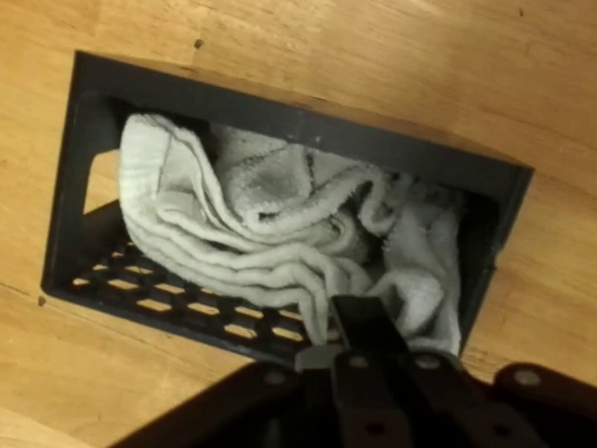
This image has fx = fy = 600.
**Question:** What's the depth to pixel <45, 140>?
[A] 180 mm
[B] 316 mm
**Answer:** B

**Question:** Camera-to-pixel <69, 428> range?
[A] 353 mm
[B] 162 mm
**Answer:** A

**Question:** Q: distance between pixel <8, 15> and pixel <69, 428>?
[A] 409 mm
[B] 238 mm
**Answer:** B

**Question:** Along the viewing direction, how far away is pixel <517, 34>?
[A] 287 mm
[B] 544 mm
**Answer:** A

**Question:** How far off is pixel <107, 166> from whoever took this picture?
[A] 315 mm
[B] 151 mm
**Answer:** A

